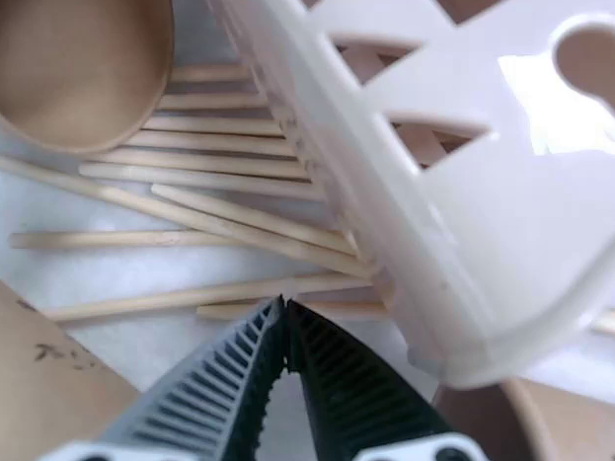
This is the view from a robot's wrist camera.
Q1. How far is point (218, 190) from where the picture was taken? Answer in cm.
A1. Roughly 15.2 centimetres.

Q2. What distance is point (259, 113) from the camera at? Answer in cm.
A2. Roughly 15.5 centimetres.

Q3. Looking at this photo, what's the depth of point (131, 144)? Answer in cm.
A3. Roughly 15.9 centimetres.

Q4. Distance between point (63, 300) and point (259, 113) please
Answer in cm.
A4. Roughly 9.2 centimetres.

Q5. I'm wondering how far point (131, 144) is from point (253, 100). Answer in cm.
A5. Roughly 4.6 centimetres.

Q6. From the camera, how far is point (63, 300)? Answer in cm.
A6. Roughly 15.3 centimetres.

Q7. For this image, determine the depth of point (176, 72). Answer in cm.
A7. Roughly 16.1 centimetres.

